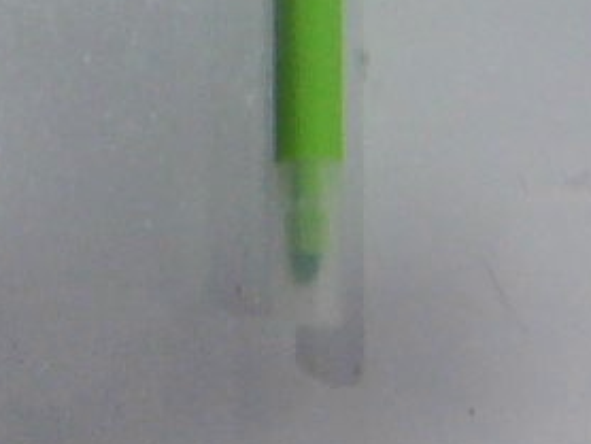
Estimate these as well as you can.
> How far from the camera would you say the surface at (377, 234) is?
That's 241 millimeters.
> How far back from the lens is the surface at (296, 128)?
Maybe 243 millimeters.
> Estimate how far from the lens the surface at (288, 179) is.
About 243 millimeters.
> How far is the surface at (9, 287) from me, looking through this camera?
242 millimeters, roughly.
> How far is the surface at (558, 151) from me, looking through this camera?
Its depth is about 243 millimeters.
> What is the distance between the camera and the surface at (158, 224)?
About 243 millimeters from the camera.
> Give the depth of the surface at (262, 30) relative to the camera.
I'd say 249 millimeters.
